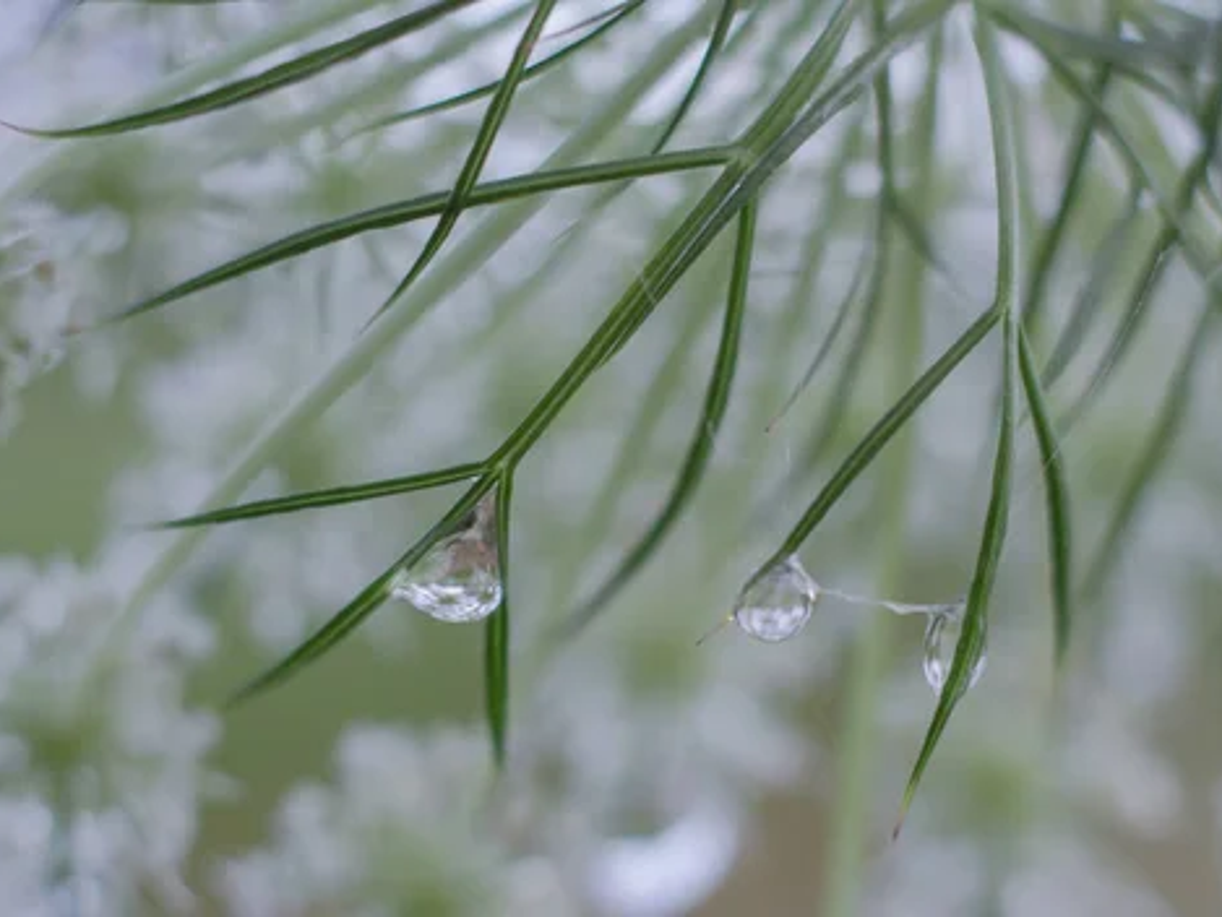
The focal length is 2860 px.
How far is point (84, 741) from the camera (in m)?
0.118
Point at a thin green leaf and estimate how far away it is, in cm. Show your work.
Pixel: (1004, 433)
Opposite edges: (895, 832), (988, 27)
Apparent span = √((988 − 895)² + (832 − 27)²) = 810 px
Physical span ≈ 2.4 cm
Depth = focal length × physical span / apparent span = 2860 × 2.4 / 810 = 8.5 cm
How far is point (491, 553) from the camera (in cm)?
9.1
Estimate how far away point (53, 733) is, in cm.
11.8
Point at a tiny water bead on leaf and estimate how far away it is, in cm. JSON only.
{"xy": [457, 571], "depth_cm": 9.1}
